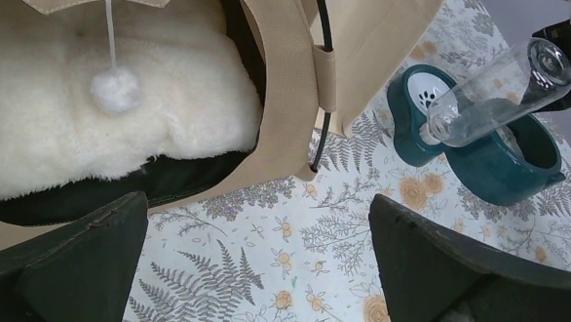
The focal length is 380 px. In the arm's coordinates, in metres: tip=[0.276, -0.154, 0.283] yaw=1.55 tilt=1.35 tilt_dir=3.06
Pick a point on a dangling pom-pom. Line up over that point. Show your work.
Dangling pom-pom: at (115, 88)
Spot straight below the gripper: (179, 289)
Error right in the picture ≈ -0.080 m
Error up in the picture ≈ 0.130 m
Picture right, in the arm's axes = (cos(yaw), sin(yaw)) = (cos(1.55), sin(1.55)) = (0.021, 1.000)
Picture up, in the arm's axes = (-sin(yaw), cos(yaw)) = (-1.000, 0.021)
Move = error right * picture right + error up * picture up = -0.080 * (0.021, 1.000) + 0.130 * (-1.000, 0.021) = (-0.132, -0.077) m
New position = tip + move = (0.276, -0.154) + (-0.132, -0.077) = (0.144, -0.231) m
Length of the move = sqrt((-0.132)^2 + (-0.077)^2) = 0.153 m
Lined up to begin with (within 0.02 m)? 0.153 >= 0.02, so no
